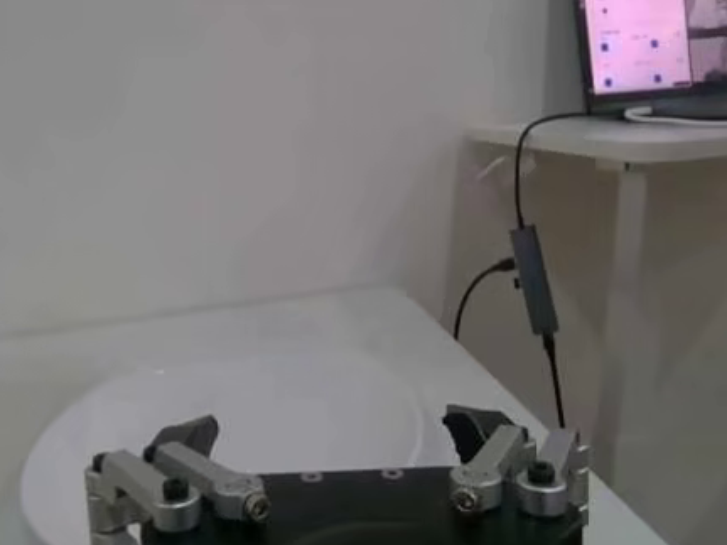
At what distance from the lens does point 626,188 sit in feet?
2.257

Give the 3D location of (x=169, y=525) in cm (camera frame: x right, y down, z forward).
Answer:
(-5.0, 6.5, 13.4)

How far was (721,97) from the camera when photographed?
0.790m

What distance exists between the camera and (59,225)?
0.706 m

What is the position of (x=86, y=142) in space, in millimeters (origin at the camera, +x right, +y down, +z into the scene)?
(-357, -168, 686)

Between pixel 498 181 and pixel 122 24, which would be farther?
pixel 498 181

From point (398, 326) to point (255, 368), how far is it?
207 mm

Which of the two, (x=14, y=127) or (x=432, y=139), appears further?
(x=432, y=139)

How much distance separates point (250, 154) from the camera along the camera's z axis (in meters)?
0.746

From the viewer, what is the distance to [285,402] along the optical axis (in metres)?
0.512

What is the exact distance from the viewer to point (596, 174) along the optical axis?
2.646 ft

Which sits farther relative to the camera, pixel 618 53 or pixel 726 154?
pixel 618 53

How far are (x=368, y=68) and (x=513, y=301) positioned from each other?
15.71 inches

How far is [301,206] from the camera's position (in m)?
0.786

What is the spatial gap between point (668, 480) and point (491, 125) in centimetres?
74.0

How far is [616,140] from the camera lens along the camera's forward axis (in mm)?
512

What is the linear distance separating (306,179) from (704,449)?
0.874 m

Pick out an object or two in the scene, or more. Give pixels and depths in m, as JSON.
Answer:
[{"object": "laptop", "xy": [704, 37], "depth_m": 0.787}]
